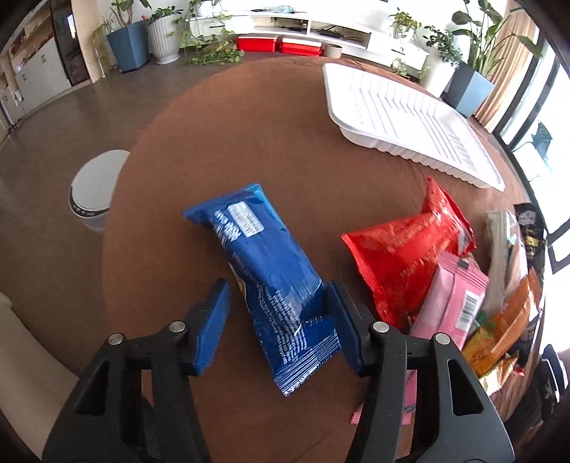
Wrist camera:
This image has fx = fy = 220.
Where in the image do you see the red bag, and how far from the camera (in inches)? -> (406, 256), 4.7 inches
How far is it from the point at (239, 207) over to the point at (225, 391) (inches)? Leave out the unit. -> 4.7
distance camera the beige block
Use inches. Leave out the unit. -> Not in frame.
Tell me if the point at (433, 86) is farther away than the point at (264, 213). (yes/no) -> Yes.
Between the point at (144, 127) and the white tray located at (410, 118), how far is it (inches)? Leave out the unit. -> 51.2
